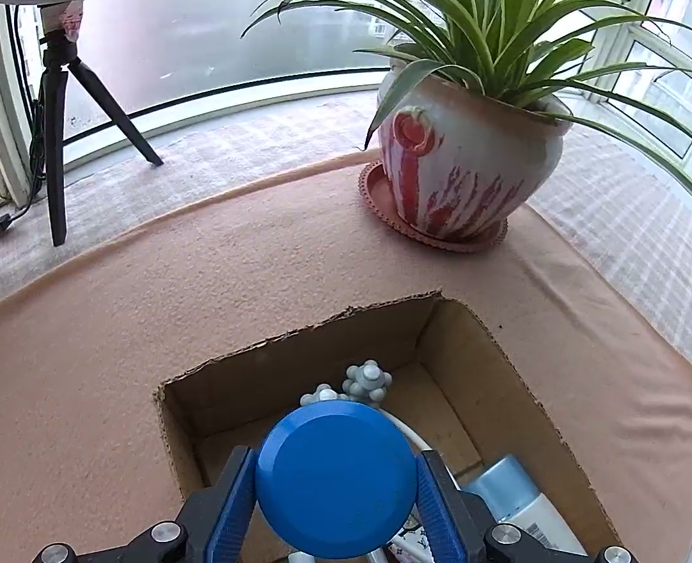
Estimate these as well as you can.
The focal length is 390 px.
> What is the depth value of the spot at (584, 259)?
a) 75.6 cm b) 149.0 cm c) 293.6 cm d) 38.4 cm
d)
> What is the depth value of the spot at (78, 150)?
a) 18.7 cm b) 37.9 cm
b)
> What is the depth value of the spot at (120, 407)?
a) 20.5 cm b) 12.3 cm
a)
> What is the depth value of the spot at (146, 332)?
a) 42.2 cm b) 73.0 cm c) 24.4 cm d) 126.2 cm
c)
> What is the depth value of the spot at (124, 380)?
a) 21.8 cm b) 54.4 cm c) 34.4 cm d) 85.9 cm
a)
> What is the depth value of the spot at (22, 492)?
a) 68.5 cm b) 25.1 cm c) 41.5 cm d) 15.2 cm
d)
